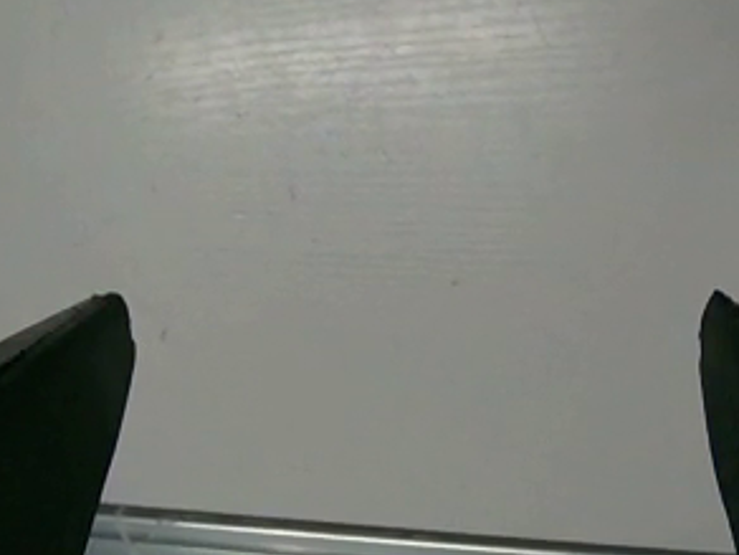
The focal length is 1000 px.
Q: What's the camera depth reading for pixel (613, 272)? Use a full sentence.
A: In camera coordinates, pixel (613, 272) has a depth of 14.6 inches.
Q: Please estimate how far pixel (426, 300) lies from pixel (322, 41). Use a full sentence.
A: Between pixel (426, 300) and pixel (322, 41), the distance is 4.5 inches.
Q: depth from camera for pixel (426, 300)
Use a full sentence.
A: In this image, the depth of pixel (426, 300) is roughly 16.0 inches.
